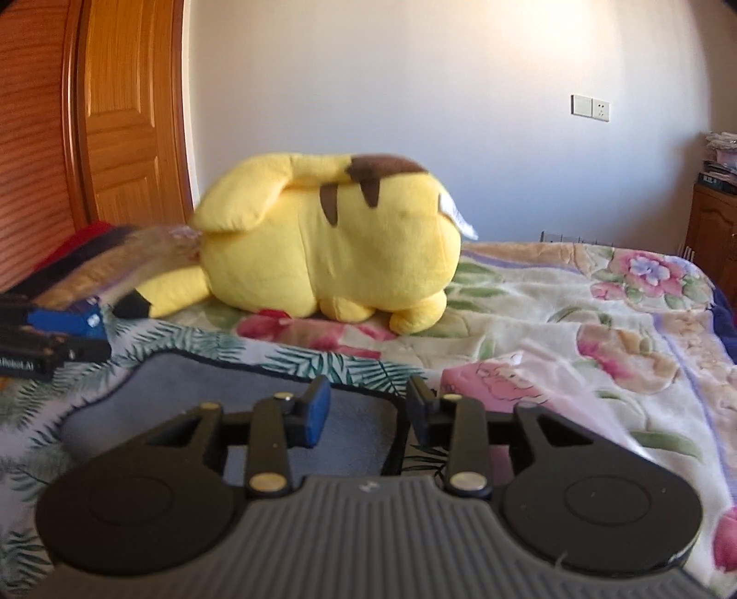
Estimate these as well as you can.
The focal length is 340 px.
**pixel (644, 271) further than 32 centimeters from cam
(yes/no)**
Yes

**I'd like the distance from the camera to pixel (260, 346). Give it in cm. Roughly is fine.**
36 centimeters

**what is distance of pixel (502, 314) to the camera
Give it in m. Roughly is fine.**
0.45 meters

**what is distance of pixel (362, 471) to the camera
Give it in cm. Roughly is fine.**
21 centimeters

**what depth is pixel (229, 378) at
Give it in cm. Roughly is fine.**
30 centimeters

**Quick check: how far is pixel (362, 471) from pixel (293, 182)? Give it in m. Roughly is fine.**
0.36 meters

